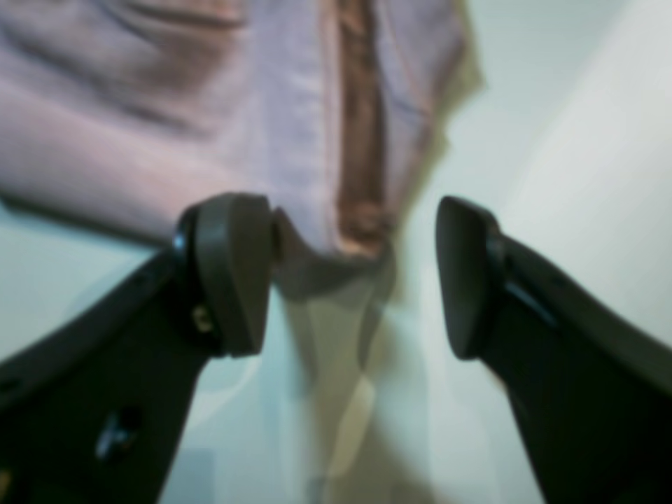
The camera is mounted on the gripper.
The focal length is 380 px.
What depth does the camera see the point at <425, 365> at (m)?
about 0.124 m
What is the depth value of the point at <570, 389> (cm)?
about 6.2 cm
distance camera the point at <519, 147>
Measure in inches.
about 4.8 in
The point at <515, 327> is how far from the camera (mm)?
about 76 mm
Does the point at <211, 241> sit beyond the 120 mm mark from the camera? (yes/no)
no
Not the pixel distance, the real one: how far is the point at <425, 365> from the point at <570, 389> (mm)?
about 64 mm
